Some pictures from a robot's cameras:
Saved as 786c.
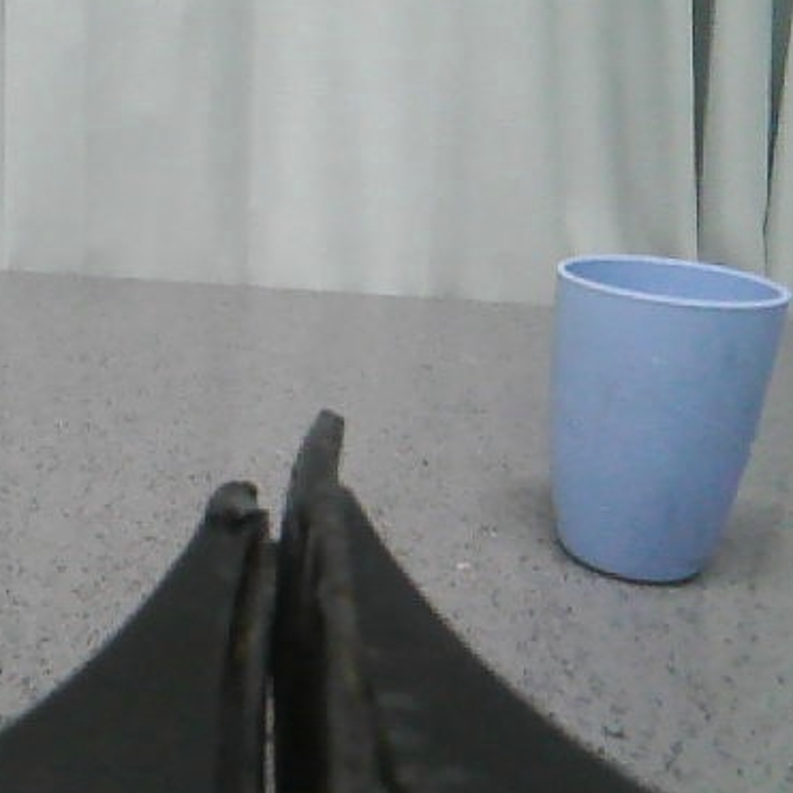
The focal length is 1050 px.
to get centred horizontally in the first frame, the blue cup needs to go left.
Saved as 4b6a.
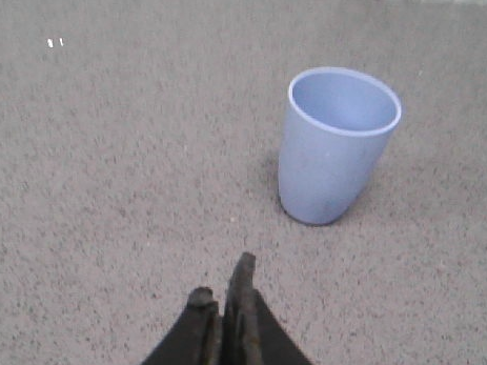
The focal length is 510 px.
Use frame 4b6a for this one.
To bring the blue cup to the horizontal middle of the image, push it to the left.
